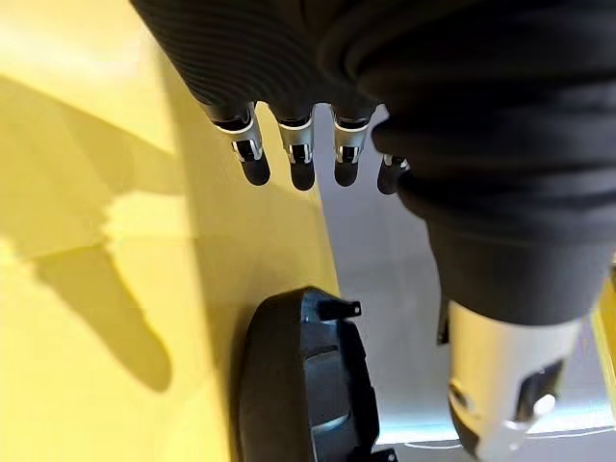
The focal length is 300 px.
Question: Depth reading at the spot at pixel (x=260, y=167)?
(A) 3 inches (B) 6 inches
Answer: (B) 6 inches

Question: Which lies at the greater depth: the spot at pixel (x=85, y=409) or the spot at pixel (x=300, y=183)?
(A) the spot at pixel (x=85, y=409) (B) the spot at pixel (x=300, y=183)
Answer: (B) the spot at pixel (x=300, y=183)

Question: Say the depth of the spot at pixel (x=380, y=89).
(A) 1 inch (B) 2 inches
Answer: (B) 2 inches

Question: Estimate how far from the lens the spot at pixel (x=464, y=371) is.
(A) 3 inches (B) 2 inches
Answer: (A) 3 inches

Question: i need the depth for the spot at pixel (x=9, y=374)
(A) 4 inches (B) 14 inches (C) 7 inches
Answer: (A) 4 inches

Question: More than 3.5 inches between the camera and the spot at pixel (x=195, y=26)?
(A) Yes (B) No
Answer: (B) No

